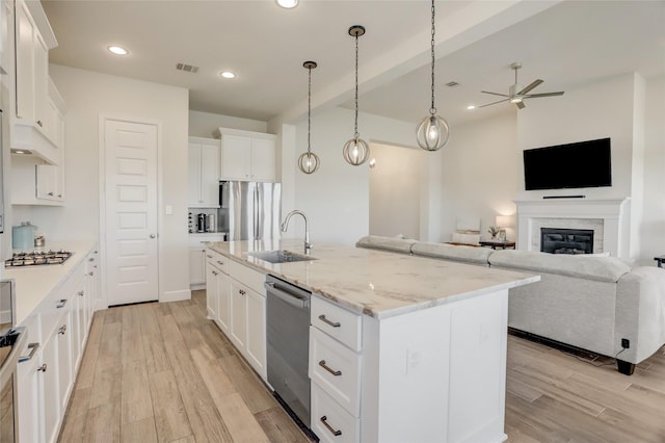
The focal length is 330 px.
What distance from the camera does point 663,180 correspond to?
4844 millimetres

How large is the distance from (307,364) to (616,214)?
17.4ft

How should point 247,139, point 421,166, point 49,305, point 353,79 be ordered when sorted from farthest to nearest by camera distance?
point 421,166, point 247,139, point 353,79, point 49,305

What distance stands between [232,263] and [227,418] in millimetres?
1175

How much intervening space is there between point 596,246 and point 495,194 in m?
2.15

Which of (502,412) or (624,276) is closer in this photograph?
(502,412)

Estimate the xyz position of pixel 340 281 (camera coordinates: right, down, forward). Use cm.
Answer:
(4, 31, 175)

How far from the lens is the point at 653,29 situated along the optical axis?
3.53 metres

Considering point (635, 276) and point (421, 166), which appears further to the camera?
point (421, 166)

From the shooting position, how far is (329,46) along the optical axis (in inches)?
135

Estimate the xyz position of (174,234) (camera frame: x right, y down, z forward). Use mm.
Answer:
(-2150, 176, 4523)

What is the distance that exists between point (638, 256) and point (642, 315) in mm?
3512

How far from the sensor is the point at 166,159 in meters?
4.46

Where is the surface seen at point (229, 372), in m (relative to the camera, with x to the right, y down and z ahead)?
(-0.79, 1.15, 2.54)

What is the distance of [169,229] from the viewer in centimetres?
450

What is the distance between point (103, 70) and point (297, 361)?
4237 mm

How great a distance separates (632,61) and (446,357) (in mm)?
5145

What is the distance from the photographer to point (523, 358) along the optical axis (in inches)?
109

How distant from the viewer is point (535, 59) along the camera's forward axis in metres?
4.15

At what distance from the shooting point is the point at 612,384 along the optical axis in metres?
2.38

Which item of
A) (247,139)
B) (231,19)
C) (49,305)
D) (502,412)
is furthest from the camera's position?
(247,139)

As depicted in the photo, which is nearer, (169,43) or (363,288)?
(363,288)

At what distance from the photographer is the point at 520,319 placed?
3.11 m
